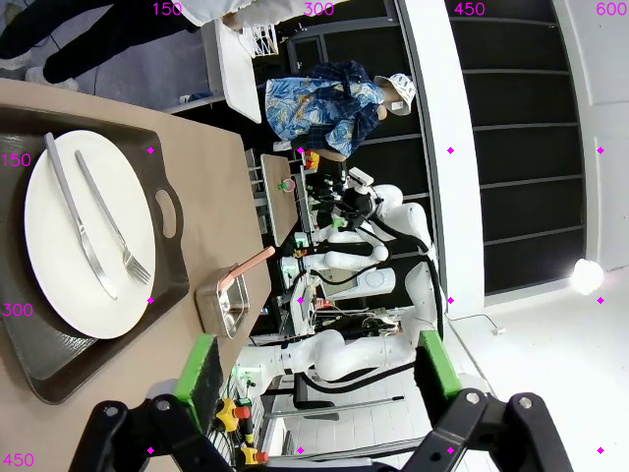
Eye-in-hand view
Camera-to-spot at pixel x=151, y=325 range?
approximately 0.46m

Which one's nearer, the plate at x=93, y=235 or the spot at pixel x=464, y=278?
the plate at x=93, y=235

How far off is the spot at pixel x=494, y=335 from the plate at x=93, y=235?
approximately 4.80m

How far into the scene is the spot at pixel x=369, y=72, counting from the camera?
approximately 4.44m

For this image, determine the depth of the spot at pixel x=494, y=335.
approximately 4.17m

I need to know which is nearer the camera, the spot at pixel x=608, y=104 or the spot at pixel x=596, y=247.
the spot at pixel x=608, y=104

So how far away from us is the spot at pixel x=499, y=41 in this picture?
approximately 4.05m

